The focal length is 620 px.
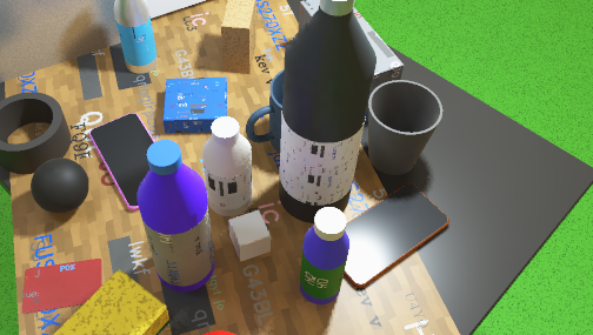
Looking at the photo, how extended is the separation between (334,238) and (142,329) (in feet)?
0.71

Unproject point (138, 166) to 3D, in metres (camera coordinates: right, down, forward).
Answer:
(-0.202, -0.001, 0.782)

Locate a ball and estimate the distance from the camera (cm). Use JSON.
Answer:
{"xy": [59, 186], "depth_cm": 69.7}

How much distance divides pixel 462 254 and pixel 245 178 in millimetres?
268

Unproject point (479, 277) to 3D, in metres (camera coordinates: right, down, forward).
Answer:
(0.206, 0.124, 0.724)

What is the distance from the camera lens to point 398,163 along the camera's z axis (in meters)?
0.78

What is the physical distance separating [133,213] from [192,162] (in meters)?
0.10

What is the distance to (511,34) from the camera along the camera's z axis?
2.06 metres

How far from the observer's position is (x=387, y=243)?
0.73m

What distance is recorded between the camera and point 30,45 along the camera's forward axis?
0.85 meters

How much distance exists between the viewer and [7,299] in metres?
1.43

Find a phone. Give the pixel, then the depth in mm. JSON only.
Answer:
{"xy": [390, 233], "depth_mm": 743}

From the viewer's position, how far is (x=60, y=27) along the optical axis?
85.3 cm

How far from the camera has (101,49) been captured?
0.92 m

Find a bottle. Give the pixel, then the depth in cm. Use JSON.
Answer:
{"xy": [134, 25], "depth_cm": 81.9}

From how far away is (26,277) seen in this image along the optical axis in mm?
692
